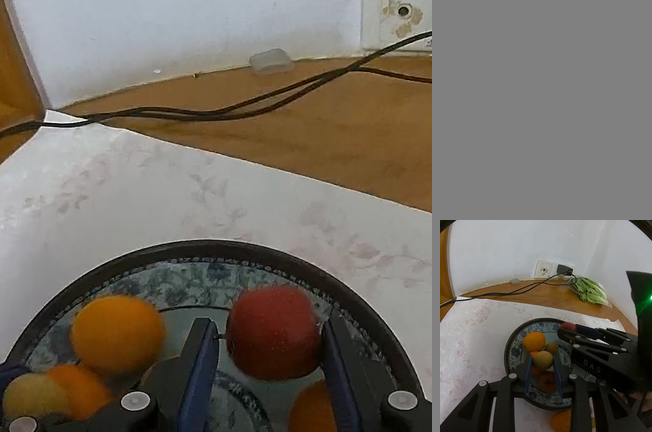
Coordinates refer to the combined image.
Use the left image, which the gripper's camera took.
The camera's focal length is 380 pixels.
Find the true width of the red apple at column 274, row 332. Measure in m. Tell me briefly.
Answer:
Looks like 0.029 m.
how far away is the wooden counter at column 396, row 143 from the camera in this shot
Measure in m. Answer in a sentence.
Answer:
It's 0.255 m away.
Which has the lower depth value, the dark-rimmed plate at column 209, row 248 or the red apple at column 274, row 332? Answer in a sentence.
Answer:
The red apple is in front.
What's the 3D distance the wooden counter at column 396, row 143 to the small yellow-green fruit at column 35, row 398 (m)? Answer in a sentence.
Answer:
It's about 0.254 m.
